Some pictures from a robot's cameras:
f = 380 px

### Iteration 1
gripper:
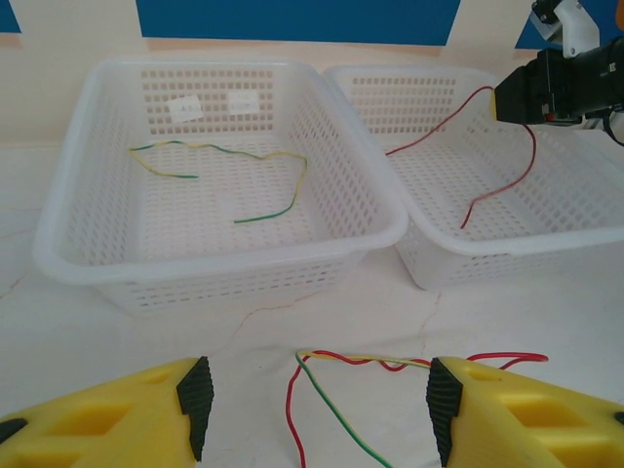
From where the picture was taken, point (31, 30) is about 17 inches away.
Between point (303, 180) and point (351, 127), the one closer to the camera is point (351, 127).
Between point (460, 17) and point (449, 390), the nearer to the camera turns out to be point (449, 390).

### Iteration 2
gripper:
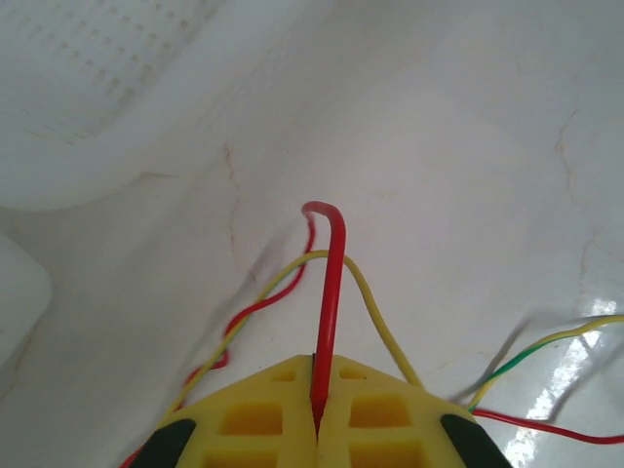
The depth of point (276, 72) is 8 inches.
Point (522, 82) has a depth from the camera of 8 inches.
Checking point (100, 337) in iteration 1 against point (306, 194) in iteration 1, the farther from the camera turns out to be point (306, 194) in iteration 1.

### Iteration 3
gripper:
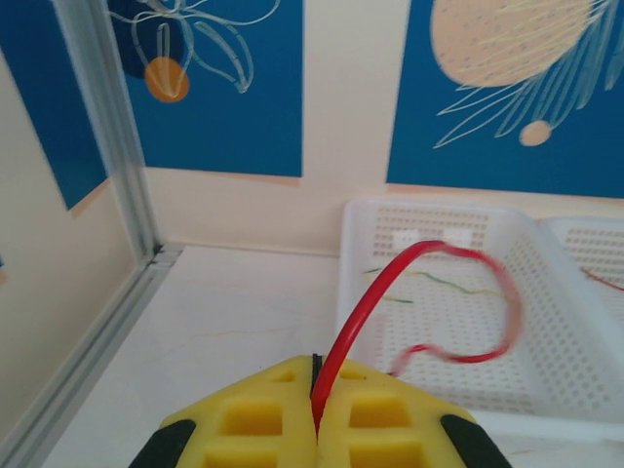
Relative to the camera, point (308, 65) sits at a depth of 19 inches.
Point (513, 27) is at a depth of 17 inches.
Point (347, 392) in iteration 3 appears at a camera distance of 3 inches.
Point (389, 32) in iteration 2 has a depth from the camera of 8 inches.
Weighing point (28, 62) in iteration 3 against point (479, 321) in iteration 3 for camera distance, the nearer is point (28, 62) in iteration 3.
